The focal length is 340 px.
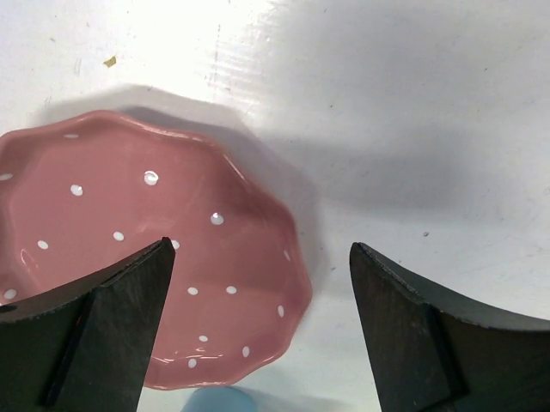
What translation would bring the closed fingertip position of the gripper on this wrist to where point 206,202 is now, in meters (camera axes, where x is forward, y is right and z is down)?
(0.032, -0.030, -0.020)

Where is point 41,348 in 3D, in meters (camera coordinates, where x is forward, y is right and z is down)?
(0.066, -0.046, 0.028)

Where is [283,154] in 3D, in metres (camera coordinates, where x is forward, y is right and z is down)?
(0.174, 0.005, -0.028)

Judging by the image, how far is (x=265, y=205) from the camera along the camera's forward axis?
0.173 metres

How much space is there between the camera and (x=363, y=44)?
14.8 cm

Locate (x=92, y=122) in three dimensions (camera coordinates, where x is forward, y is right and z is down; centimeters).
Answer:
(15.3, -8.3, -3.9)

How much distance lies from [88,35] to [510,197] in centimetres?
22.6

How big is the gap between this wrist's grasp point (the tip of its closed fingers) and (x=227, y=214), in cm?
4.2

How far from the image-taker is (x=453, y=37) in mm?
144

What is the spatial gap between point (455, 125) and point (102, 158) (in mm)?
177

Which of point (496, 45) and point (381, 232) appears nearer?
point (496, 45)

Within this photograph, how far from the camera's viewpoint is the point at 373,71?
0.153m

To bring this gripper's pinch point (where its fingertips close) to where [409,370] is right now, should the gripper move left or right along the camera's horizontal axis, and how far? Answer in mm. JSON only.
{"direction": "right", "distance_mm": 41}

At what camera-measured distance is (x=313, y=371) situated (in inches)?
10.00

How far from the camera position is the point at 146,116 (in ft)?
0.560

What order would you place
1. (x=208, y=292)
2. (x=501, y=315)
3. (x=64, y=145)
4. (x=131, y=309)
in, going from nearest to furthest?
(x=501, y=315), (x=131, y=309), (x=64, y=145), (x=208, y=292)

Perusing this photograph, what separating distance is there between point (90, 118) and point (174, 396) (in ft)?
0.786

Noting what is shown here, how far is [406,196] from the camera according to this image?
0.592 ft

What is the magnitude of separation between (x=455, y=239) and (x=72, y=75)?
22.1cm

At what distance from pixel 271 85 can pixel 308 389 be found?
230 mm

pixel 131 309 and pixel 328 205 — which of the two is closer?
pixel 131 309

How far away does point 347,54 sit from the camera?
15.0 cm

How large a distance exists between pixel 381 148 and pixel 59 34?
0.163 meters

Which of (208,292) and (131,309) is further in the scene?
(208,292)

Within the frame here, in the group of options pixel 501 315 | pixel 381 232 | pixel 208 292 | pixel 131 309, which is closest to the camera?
pixel 501 315

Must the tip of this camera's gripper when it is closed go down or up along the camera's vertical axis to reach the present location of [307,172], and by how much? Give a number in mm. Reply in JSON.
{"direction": "up", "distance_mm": 37}

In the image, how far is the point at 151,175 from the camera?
17.6 cm
